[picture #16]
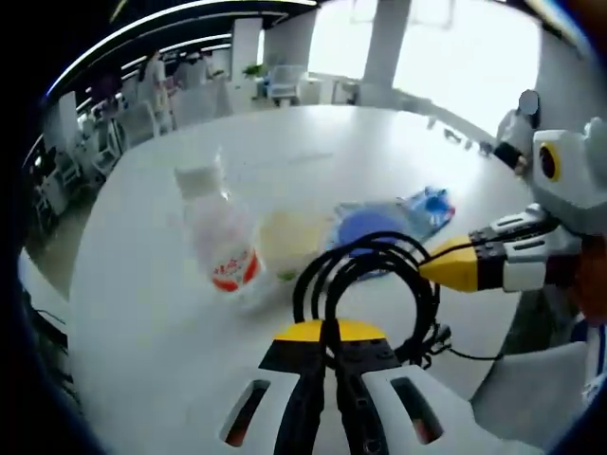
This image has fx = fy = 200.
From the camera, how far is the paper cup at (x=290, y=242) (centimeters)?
approximately 19.9 cm
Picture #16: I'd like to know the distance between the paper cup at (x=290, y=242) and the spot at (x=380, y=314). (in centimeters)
approximately 14.5 cm
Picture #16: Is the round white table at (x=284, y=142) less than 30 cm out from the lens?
nope
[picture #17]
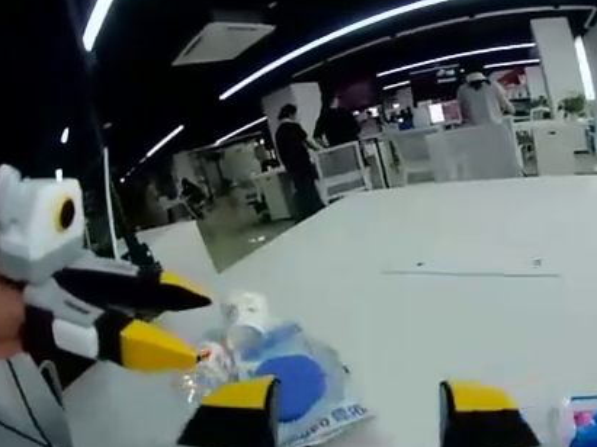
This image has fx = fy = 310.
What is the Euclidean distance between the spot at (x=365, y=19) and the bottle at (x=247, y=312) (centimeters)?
approximately 421.8 cm
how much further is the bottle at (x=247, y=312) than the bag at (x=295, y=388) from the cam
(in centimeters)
approximately 12.5 cm
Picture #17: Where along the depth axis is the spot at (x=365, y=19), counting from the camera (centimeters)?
approximately 336.9 cm
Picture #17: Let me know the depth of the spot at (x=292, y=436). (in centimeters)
approximately 21.0 cm
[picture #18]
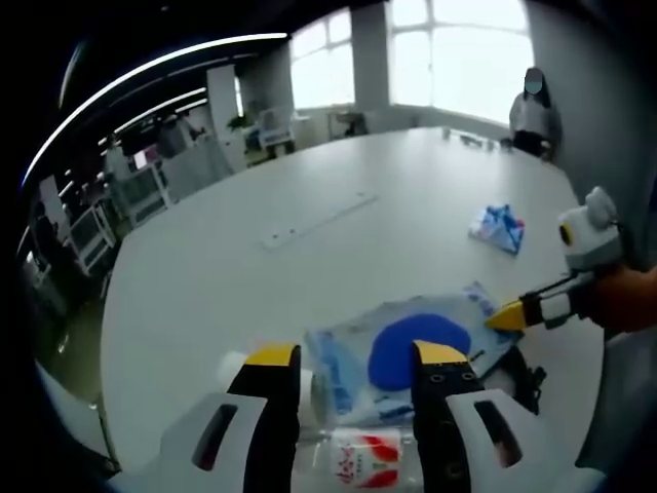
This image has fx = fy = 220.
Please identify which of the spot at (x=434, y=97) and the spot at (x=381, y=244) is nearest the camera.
the spot at (x=381, y=244)
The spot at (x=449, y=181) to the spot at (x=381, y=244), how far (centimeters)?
approximately 37.4 cm
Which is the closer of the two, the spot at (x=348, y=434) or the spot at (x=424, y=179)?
the spot at (x=348, y=434)
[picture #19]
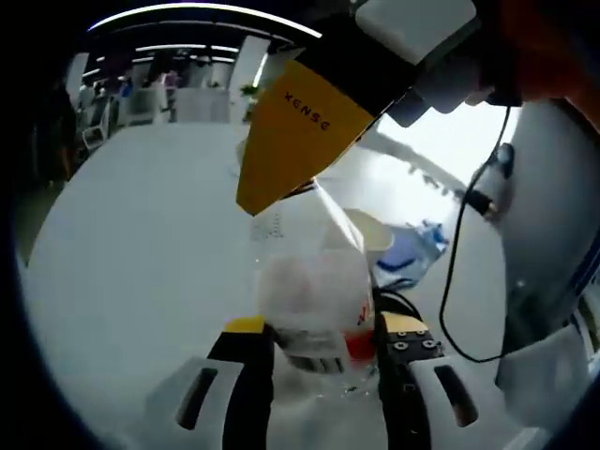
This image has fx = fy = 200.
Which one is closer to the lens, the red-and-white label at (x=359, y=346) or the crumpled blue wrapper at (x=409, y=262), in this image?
the red-and-white label
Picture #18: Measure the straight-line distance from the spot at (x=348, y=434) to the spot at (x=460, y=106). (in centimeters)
approximately 261.3 cm
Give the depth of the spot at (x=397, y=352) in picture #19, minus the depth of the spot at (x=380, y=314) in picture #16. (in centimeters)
-16.7 cm
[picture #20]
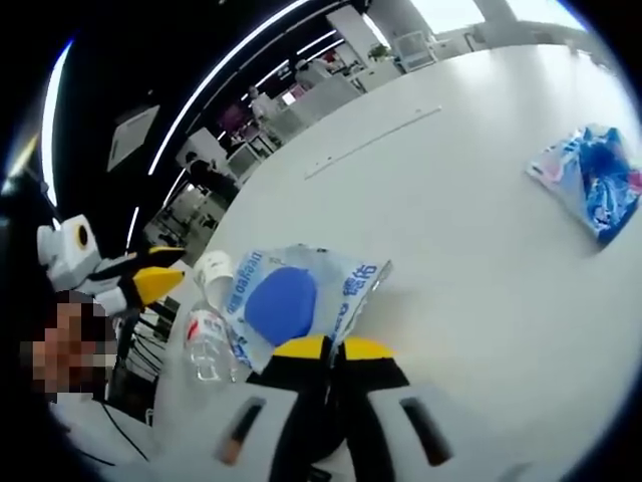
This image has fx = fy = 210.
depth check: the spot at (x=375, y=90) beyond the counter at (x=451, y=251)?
yep
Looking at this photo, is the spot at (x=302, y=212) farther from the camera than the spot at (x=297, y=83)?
nope
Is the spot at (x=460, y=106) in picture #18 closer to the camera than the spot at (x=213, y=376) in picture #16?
nope
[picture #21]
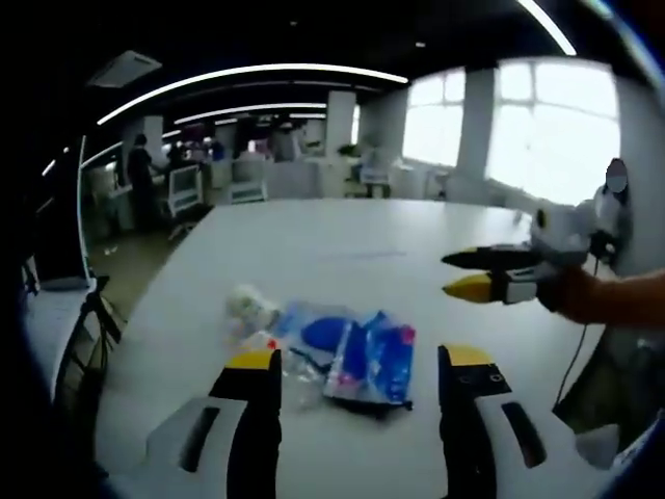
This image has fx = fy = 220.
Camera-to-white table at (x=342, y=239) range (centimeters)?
approximately 69.8 cm
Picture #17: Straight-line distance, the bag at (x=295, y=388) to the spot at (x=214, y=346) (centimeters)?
approximately 12.7 cm
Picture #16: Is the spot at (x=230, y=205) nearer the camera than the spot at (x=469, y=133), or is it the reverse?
the spot at (x=230, y=205)
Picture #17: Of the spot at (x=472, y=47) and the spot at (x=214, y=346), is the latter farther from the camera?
nope
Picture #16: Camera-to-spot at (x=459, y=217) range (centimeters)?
approximately 40.0 cm
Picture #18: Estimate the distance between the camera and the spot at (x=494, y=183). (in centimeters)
approximately 57.7 cm
